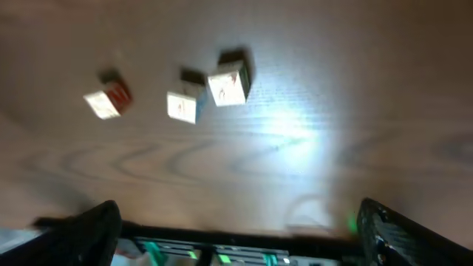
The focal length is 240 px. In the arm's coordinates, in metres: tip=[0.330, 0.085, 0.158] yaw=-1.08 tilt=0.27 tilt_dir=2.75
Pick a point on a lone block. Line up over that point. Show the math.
Lone block: pixel (103, 100)
Going straight down, the gripper lands at: (271, 71)
Offset right in the image ≈ -0.178 m
Offset up in the image ≈ -0.035 m
Image right, in the arm's axes = (cos(yaw), sin(yaw)) = (cos(-1.08), sin(-1.08)) = (0.471, -0.882)
Image up, in the arm's axes = (-sin(yaw), cos(yaw)) = (0.882, 0.471)
Move = offset right · image right + offset up · image up = -0.178 · (0.471, -0.882) + (-0.035) · (0.882, 0.471) = (-0.115, 0.141) m
Goal = tip + move = (0.330, 0.085) + (-0.115, 0.141) = (0.215, 0.226) m
Distance to move = √((-0.115)² + 0.141²) = 0.182 m
Lined up before the move (within 0.02 m)? 0.182 ≥ 0.02, so no
